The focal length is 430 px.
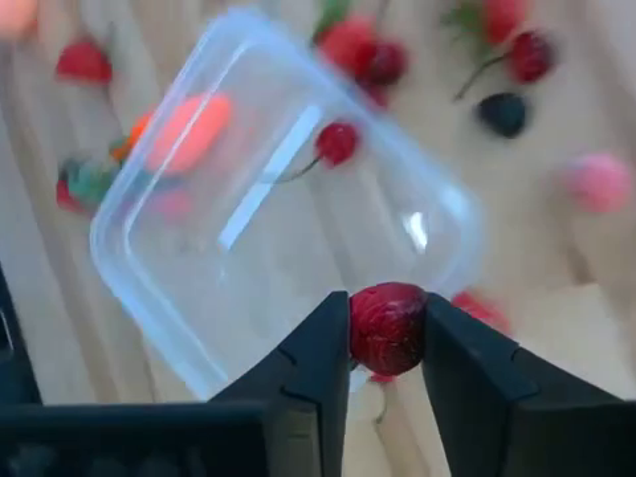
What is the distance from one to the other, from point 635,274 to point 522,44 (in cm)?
12.6

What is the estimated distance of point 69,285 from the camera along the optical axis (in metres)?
0.374

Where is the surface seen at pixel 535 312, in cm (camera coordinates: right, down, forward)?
(11.7, 3.9, 22.1)

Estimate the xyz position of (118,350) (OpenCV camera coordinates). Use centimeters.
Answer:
(-15.7, 8.9, 35.4)

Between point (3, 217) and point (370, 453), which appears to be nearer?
point (370, 453)

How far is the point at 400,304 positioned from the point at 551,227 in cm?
15.9

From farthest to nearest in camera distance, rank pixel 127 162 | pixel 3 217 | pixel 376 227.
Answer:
pixel 3 217 → pixel 127 162 → pixel 376 227

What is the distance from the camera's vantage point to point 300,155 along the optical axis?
273 millimetres

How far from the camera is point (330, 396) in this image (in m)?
0.060

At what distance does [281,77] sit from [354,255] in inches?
4.76

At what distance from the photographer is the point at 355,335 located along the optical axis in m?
0.092

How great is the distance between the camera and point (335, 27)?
225 millimetres

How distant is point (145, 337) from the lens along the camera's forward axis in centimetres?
34.1

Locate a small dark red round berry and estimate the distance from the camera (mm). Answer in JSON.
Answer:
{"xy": [388, 326], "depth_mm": 90}

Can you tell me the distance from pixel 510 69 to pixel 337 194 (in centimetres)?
11.7

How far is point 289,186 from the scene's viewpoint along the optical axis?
278mm

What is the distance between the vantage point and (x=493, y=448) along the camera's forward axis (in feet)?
0.215

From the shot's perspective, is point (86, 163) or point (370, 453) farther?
point (86, 163)
